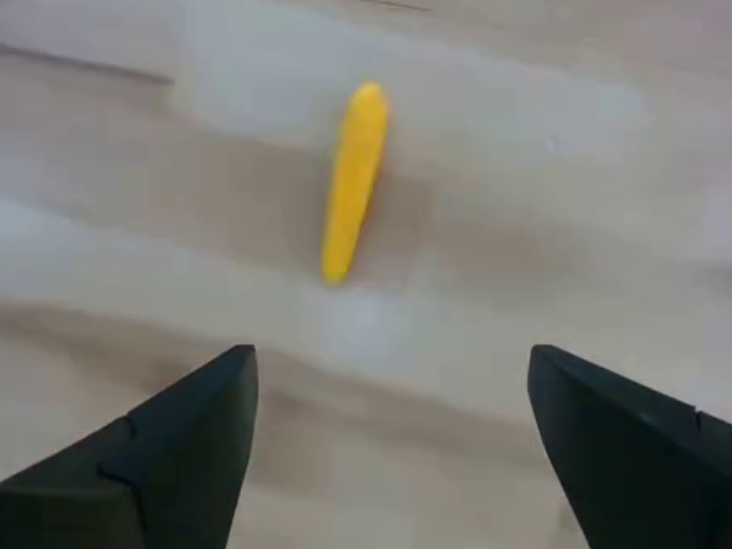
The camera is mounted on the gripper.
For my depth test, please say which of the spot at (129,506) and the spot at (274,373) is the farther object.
The spot at (274,373).
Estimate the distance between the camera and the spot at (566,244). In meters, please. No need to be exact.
0.19 meters.
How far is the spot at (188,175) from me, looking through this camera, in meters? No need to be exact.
0.19 meters.
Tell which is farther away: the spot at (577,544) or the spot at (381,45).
The spot at (577,544).
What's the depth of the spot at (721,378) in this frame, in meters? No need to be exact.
0.19 meters.
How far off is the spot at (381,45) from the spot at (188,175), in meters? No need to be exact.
0.08 meters.
